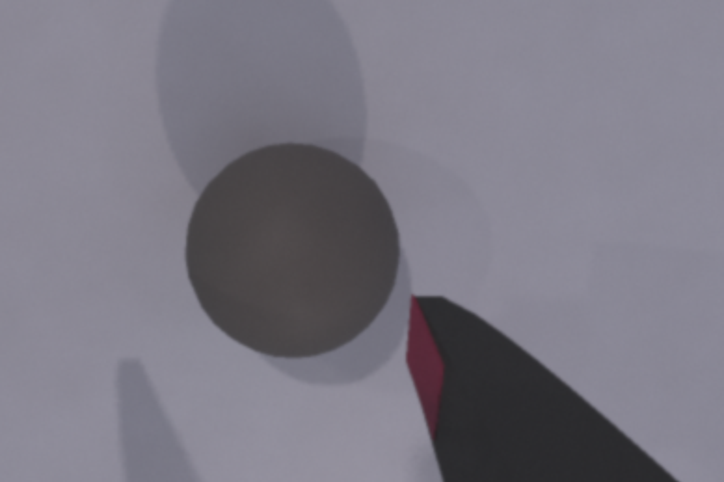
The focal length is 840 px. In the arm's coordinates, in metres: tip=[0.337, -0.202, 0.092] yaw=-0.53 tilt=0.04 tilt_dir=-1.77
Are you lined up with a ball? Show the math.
Ball: pixel (293, 250)
Spot straight below the gripper: (200, 258)
Gap right in the picture ≈ 0.022 m
Gap up in the picture ≈ 0.007 m
Picture right, in the arm's axes = (cos(yaw), sin(yaw)) = (cos(-0.53), sin(-0.53)) = (0.863, -0.506)
Picture up, in the arm's axes = (-sin(yaw), cos(yaw)) = (0.506, 0.863)
Move = gap right · picture right + gap up · picture up = 0.022 · (0.863, -0.506) + 0.007 · (0.506, 0.863) = (0.023, -0.005) m
New position = tip + move = (0.337, -0.202) + (0.023, -0.005) = (0.360, -0.207) m
Length of the move = √(0.023² + (-0.005)²) = 0.024 m
Lined up (within 0.02 m)? 0.024 ≥ 0.02, so no
